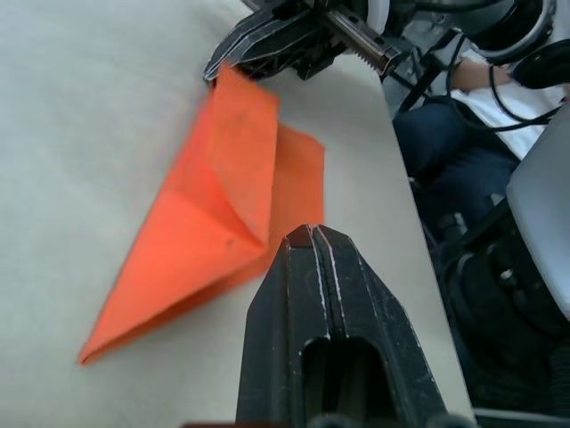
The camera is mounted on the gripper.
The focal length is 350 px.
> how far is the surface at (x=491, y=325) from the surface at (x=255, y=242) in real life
274 mm
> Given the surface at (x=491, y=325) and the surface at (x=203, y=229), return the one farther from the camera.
the surface at (x=491, y=325)
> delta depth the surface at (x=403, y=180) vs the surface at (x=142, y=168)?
101 mm
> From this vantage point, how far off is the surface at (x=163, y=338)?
107 mm
